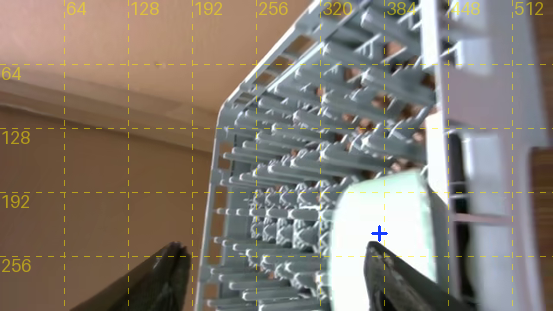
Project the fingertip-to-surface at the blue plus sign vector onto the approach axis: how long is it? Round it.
4 centimeters
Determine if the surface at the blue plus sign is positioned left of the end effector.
no
